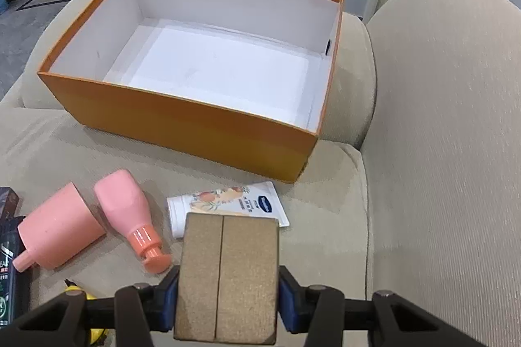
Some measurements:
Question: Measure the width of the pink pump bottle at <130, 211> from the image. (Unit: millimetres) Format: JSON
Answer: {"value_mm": 34}

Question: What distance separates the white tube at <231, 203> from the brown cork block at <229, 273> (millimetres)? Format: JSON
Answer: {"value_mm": 180}

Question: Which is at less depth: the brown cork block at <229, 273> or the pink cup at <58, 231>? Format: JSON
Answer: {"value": "brown cork block"}

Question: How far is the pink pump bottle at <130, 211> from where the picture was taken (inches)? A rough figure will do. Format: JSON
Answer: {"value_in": 10}

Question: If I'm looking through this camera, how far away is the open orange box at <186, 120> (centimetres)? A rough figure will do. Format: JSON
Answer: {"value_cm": 28}

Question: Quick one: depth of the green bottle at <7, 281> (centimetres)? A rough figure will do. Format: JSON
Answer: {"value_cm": 22}

